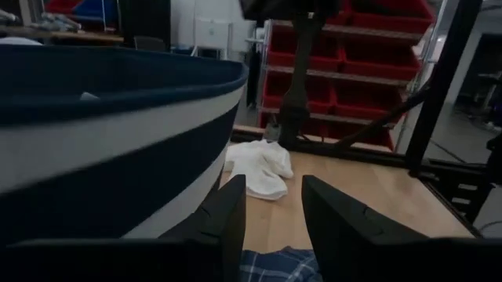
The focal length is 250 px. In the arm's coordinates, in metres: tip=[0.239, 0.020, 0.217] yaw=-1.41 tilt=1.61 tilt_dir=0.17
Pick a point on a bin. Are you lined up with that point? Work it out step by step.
Bin: pixel (112, 160)
Spot straight below the gripper: below the picture
Offset right in the picture ≈ -0.087 m
Offset up in the picture ≈ 0.028 m
Picture right, in the arm's axes = (cos(yaw), sin(yaw)) = (cos(-1.41), sin(-1.41)) = (0.160, -0.987)
Picture up, in the arm's axes = (-sin(yaw), cos(yaw)) = (0.987, 0.160)
Move = offset right × picture right + offset up × picture up = -0.087 × (0.160, -0.987) + 0.028 × (0.987, 0.160) = (0.014, 0.090) m
Goal = tip + move = (0.239, 0.020) + (0.014, 0.090) = (0.253, 0.110) m
Length of the move = √(0.014² + 0.090²) = 0.091 m
Lined up (within 0.02 m)? 0.091 ≥ 0.02, so no
